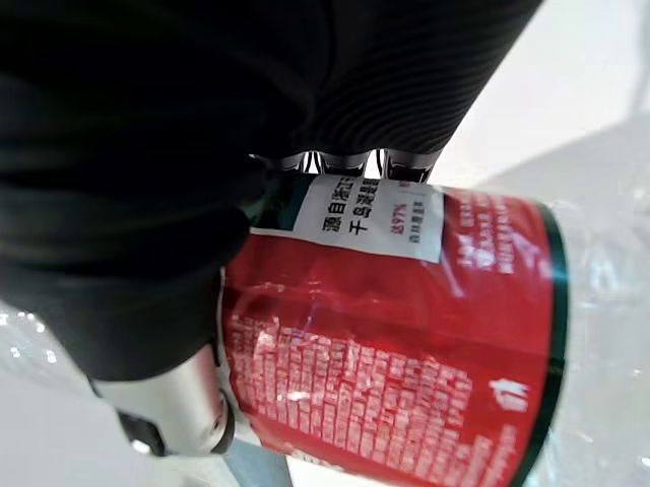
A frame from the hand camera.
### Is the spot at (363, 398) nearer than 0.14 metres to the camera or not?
Yep.

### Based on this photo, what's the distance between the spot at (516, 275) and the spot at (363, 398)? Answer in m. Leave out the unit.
0.046

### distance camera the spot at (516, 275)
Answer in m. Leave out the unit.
0.072

